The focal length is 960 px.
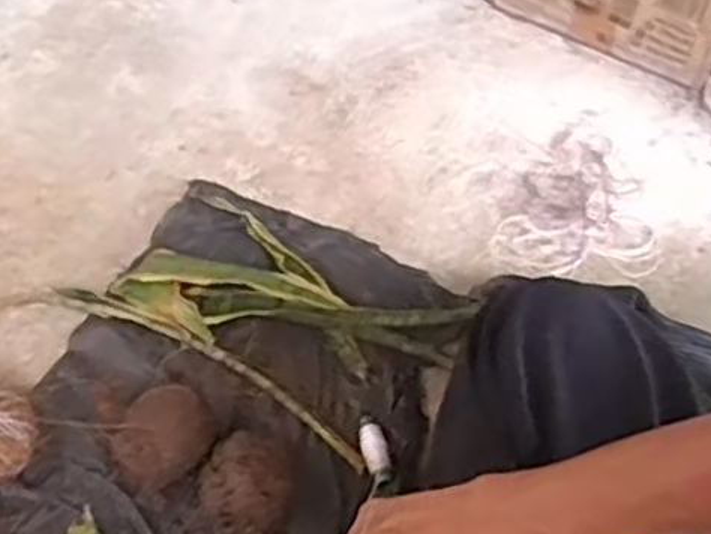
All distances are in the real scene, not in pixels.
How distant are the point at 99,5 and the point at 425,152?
0.400 m

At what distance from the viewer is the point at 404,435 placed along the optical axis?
28.59 inches

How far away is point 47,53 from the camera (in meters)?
0.989

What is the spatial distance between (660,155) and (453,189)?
0.205m

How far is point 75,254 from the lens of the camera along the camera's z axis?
824mm

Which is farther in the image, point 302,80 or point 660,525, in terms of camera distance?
point 302,80

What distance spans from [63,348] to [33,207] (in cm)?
15.2

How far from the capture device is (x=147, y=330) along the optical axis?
2.528 ft

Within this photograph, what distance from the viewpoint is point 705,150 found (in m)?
0.909

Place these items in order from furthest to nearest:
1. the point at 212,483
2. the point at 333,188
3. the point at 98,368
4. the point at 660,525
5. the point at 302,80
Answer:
the point at 302,80 → the point at 333,188 → the point at 98,368 → the point at 212,483 → the point at 660,525

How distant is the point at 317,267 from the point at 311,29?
0.319 meters

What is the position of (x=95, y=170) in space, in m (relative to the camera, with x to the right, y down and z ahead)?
(-0.235, -0.087, 0.880)

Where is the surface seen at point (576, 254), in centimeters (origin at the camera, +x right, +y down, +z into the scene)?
(19.1, -1.1, 82.4)

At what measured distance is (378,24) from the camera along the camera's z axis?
1023 mm

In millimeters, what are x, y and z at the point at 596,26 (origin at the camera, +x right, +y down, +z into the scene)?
(244, -244, 977)

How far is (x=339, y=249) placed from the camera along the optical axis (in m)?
0.825

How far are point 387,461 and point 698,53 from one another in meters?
0.522

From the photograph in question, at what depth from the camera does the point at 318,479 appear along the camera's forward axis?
0.699 metres

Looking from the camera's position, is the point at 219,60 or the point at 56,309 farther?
the point at 219,60

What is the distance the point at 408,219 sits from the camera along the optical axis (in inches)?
33.61

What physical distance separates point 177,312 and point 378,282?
0.557 ft

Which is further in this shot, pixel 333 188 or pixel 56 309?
pixel 333 188

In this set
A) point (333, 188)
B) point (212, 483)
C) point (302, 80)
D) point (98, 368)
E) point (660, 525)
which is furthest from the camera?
point (302, 80)
